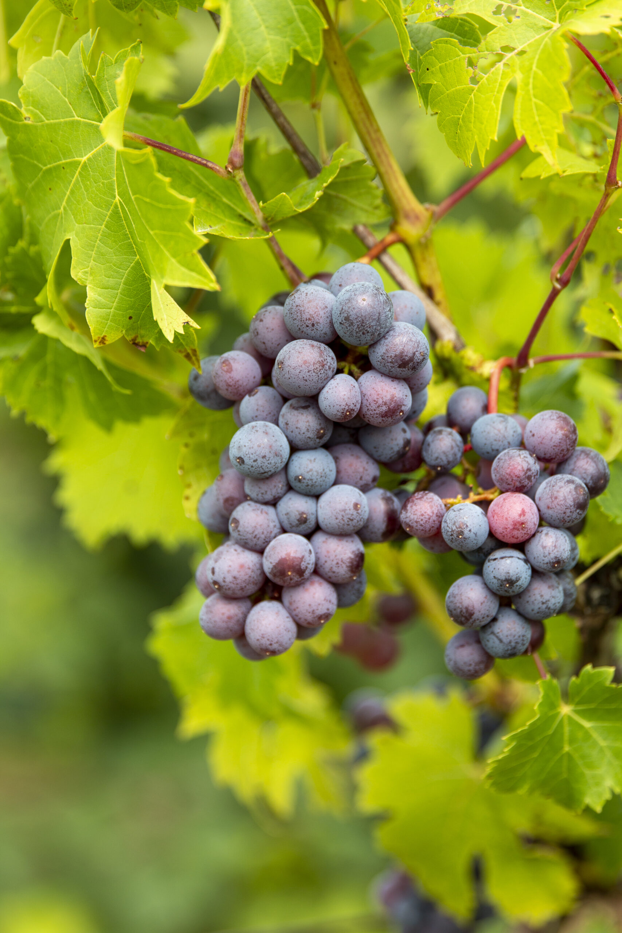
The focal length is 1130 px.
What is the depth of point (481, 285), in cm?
49.8
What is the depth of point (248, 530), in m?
0.280
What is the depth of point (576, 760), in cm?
29.8
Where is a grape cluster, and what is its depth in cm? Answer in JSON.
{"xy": [309, 455], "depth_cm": 28.0}
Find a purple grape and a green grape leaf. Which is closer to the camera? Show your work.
Purple grape: pixel (362, 313), depth ≈ 26.5 cm
Green grape leaf: pixel (462, 800), depth ≈ 39.8 cm
Depths: 26.5 < 39.8
Closer: purple grape
